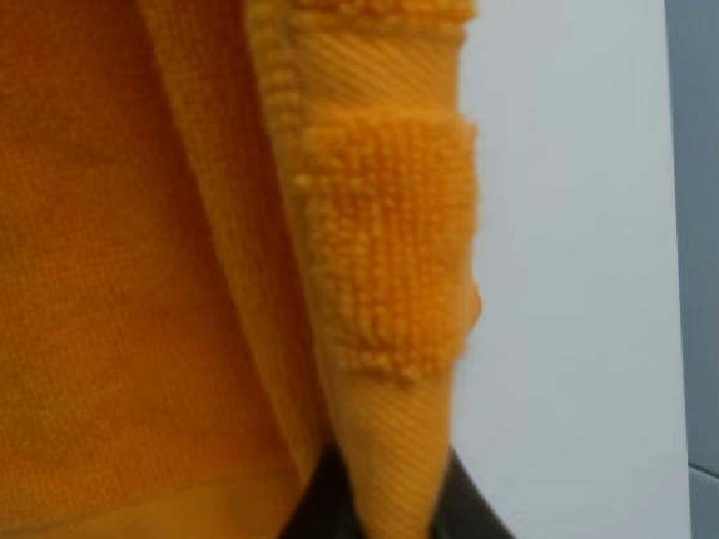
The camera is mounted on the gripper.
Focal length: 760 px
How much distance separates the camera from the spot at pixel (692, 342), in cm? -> 42.5
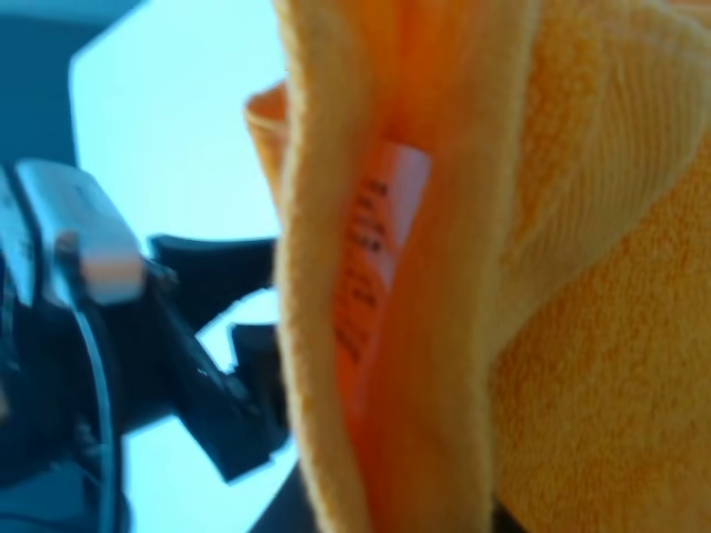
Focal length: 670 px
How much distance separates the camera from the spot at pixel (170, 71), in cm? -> 44.3
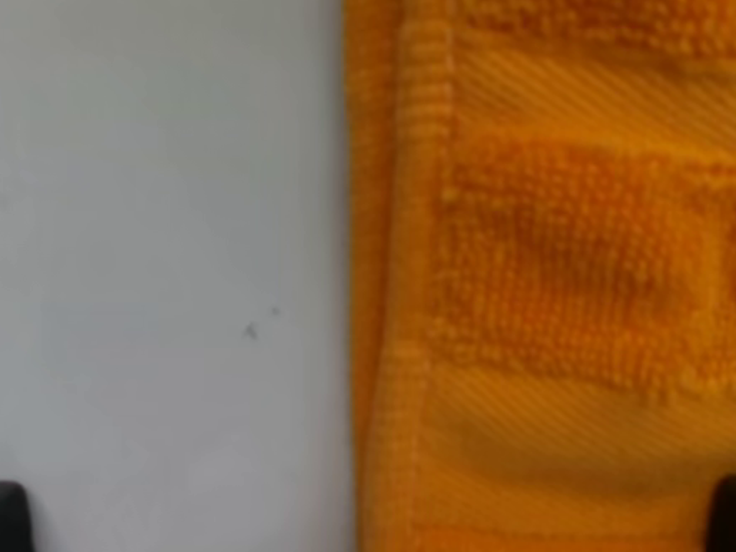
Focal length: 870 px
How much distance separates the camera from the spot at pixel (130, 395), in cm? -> 11.4
